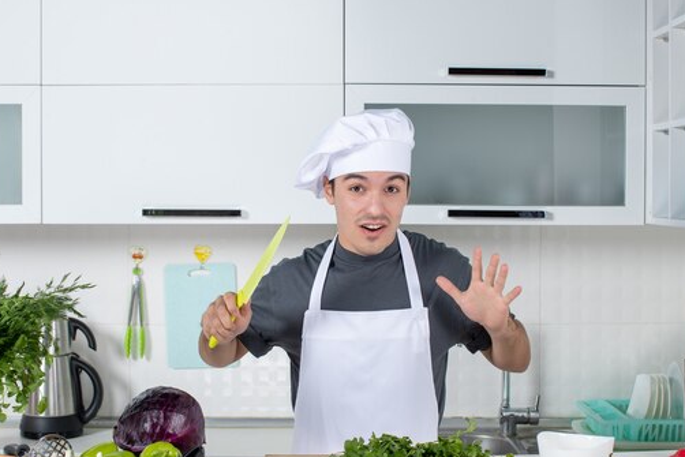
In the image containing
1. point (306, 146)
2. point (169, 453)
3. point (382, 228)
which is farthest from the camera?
point (306, 146)

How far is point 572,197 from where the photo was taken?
115 inches

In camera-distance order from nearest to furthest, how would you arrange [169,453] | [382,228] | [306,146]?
[169,453] → [382,228] → [306,146]

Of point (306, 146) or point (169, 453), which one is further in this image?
point (306, 146)

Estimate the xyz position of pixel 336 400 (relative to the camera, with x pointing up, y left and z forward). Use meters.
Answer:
(-0.39, 0.01, 2.43)

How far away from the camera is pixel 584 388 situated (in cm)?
326

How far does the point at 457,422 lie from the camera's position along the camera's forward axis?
10.5 ft

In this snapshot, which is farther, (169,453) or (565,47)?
(565,47)

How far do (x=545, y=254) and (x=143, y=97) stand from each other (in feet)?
4.24

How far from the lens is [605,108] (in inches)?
115

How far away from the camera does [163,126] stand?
112 inches

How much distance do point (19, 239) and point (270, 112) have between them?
954mm

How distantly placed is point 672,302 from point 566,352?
36cm

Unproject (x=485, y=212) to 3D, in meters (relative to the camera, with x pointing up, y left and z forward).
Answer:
(0.04, -0.38, 2.87)

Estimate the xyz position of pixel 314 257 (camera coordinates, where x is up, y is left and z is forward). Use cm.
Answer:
(-7, 7, 250)

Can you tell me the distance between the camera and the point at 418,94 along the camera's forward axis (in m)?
2.85

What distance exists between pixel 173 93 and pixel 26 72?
0.40 meters

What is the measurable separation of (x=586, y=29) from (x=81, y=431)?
1786 millimetres

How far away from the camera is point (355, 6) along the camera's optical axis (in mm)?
2843

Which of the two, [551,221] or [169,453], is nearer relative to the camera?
[169,453]

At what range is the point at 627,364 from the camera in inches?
129

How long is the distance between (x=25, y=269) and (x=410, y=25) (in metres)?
1.38

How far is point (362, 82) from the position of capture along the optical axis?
2.84 meters
